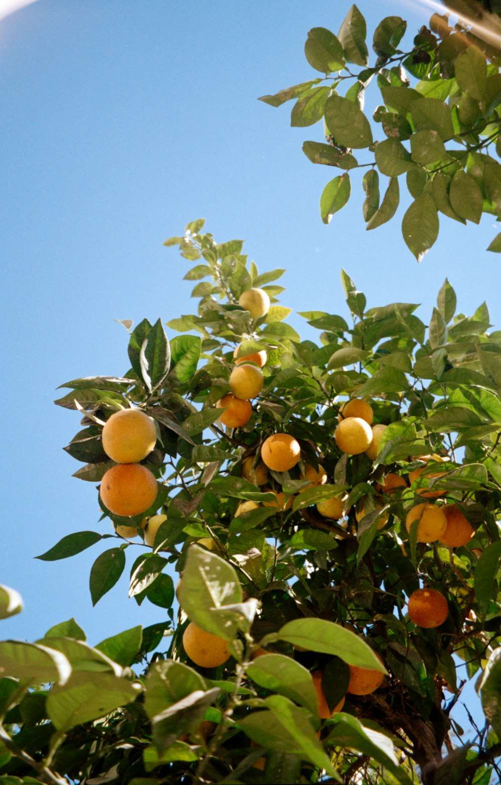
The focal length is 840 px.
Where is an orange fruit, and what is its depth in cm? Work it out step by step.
Location: (128, 489)
Opposite edges: (99, 494), (156, 483)
Apparent size = √((156 - 99)² + (494 - 483)²) = 58 px
True size ≈ 7.0 cm
Depth = focal length · true size / apparent size = 840 · 7.0 / 58 = 101.4 cm
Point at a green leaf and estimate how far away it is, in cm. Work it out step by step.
Location: (330, 641)
Opposite edges: (284, 625), (385, 668)
Apparent size = √((385 - 284)² + (668 - 625)²) = 110 px
True size ≈ 8.8 cm
Depth = focal length · true size / apparent size = 840 · 8.8 / 110 = 67.2 cm
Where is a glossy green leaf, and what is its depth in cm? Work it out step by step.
Location: (420, 226)
Opposite edges: (417, 260), (424, 193)
Apparent size = √((424 - 417)² + (260 - 193)²) = 67 px
True size ≈ 9.6 cm
Depth = focal length · true size / apparent size = 840 · 9.6 / 67 = 120.4 cm
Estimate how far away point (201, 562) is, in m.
0.657
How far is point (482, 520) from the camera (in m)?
1.078
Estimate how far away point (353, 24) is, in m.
1.223
